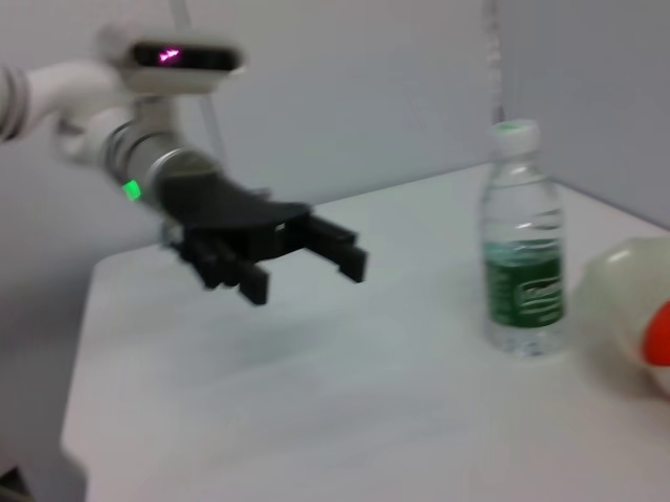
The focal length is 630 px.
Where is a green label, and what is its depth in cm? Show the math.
Pixel: (525, 293)
Endpoints: (488, 295), (561, 292)
Size in the image = sqrt((561 - 488)^2 + (295 - 292)^2) = 73 px
True size: about 5.2 cm
Distance from the camera = focal length * true size / size in the image = 630 * 5.2 / 73 = 44.9 cm
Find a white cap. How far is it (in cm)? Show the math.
Pixel: (517, 136)
Endpoints: (495, 141), (540, 133)
Size in the image = sqrt((540 - 495)^2 + (141 - 133)^2) = 46 px
True size: about 3.0 cm
Distance from the camera = focal length * true size / size in the image = 630 * 3.0 / 46 = 41.1 cm
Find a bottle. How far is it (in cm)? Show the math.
Pixel: (521, 214)
Endpoints: (518, 120), (525, 355)
Size in the image = sqrt((525 - 518)^2 + (355 - 120)^2) = 235 px
True size: about 17.9 cm
Distance from the camera = focal length * true size / size in the image = 630 * 17.9 / 235 = 48.0 cm
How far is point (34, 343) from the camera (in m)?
0.87
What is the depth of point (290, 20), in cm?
80.3
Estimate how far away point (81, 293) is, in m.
0.85
